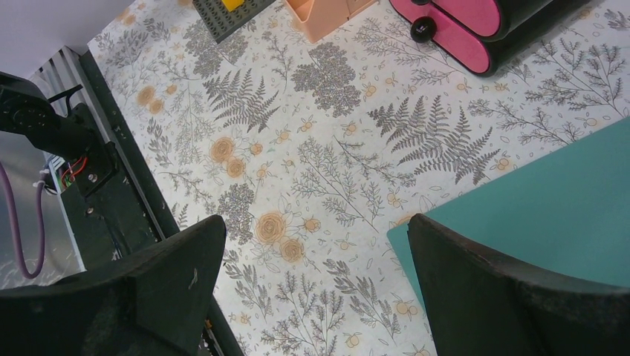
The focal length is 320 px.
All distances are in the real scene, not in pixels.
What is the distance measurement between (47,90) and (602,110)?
0.931 metres

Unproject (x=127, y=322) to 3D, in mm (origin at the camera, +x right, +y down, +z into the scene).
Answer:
(-44, 32, 73)

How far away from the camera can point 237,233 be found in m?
0.416

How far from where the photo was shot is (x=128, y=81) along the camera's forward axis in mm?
590

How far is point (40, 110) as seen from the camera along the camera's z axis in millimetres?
453

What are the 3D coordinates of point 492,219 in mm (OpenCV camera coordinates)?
(178, 38, 326)

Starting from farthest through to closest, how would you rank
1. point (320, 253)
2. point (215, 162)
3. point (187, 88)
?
point (187, 88) > point (215, 162) > point (320, 253)

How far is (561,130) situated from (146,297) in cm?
40.2

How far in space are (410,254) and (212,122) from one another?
345mm

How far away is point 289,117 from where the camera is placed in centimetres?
45.0

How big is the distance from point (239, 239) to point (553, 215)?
1.144 feet

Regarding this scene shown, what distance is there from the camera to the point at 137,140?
1.745 ft

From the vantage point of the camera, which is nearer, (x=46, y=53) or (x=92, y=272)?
(x=92, y=272)

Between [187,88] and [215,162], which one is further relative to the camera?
[187,88]

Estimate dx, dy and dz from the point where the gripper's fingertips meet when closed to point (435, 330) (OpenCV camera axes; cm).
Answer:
(4.3, 3.6, -3.4)

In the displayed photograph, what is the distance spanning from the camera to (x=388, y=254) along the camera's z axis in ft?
1.148

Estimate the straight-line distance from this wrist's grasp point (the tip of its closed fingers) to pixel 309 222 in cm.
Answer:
24.3

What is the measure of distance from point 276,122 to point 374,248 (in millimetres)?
221

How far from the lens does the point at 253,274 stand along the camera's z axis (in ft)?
1.283

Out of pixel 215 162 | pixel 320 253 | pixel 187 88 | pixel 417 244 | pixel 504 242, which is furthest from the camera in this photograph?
pixel 187 88

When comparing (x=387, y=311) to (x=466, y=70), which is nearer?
(x=387, y=311)

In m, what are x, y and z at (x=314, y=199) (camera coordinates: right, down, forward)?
(-0.004, 0.022, 0.398)

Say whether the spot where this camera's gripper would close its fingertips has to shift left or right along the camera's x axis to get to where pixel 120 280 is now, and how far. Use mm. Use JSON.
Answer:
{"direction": "left", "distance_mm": 45}

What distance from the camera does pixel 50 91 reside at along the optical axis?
0.661 metres

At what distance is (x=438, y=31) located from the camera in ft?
1.263

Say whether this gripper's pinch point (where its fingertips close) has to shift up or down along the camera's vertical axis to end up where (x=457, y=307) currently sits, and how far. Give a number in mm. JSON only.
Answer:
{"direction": "down", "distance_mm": 20}

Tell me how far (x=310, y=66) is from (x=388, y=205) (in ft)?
0.779
